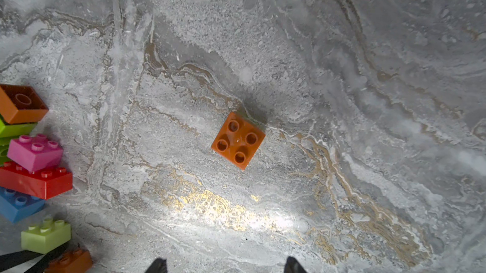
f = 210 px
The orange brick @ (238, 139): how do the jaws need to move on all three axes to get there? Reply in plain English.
The move that takes the tool tip to the orange brick @ (238, 139), in its own frame, is 0.8 cm right, 2.3 cm up and 8.5 cm forward.
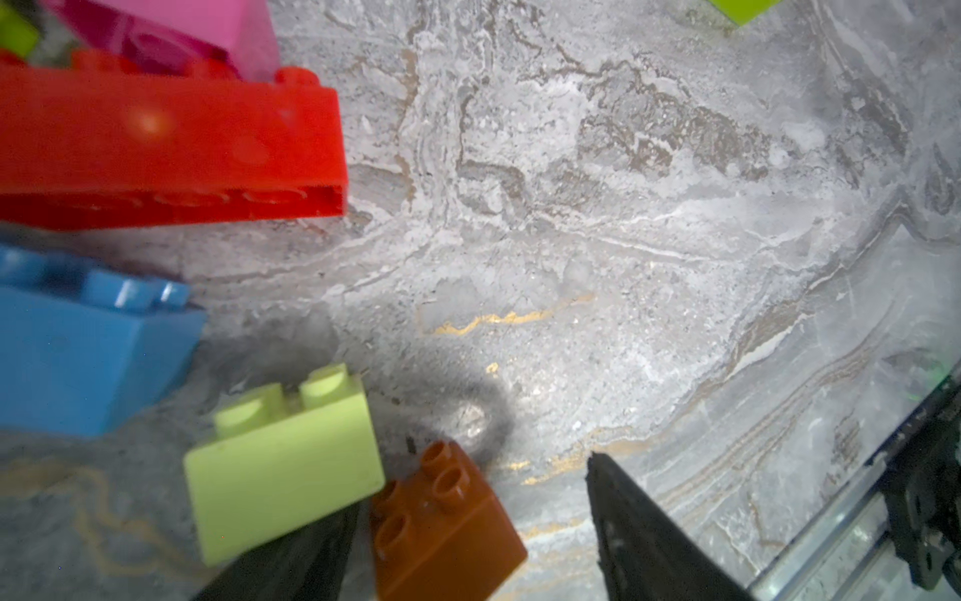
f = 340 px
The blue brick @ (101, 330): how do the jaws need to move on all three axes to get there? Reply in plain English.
The move that takes the tool tip to the blue brick @ (101, 330), in its own frame, is 6.2 cm left, 5.6 cm up and 1.6 cm back.
